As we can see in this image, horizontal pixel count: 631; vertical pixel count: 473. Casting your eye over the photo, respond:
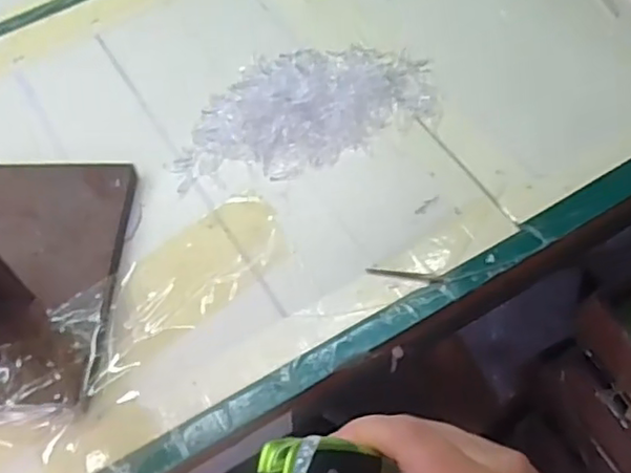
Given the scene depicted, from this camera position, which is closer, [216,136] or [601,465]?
[216,136]

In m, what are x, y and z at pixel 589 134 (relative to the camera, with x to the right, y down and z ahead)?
(0.159, -0.058, 0.394)

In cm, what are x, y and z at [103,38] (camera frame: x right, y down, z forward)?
(-14.3, -13.2, 46.0)

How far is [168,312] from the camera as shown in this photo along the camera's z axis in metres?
0.349

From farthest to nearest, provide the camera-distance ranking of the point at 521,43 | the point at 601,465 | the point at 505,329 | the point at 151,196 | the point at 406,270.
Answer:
1. the point at 505,329
2. the point at 601,465
3. the point at 521,43
4. the point at 151,196
5. the point at 406,270

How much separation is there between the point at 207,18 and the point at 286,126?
116 millimetres

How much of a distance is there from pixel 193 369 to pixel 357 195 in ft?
0.439

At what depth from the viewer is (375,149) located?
0.398m

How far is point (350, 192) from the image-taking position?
383 mm

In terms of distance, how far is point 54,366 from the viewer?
32.3 cm

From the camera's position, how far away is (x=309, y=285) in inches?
13.83

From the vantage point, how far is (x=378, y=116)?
0.409 metres

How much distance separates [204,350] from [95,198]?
110mm

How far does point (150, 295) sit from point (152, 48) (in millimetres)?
183

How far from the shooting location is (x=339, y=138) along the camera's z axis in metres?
0.402

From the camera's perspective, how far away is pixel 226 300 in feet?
1.152

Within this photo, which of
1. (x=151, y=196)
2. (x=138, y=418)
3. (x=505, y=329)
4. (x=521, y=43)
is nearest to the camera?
(x=138, y=418)

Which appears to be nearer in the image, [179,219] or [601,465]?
[179,219]

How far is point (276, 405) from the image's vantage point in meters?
0.320

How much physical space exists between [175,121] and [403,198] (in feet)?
0.494

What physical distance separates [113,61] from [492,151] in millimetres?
251

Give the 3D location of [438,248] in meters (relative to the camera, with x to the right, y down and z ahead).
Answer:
(0.066, 0.007, 0.360)

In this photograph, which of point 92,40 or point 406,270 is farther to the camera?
point 92,40
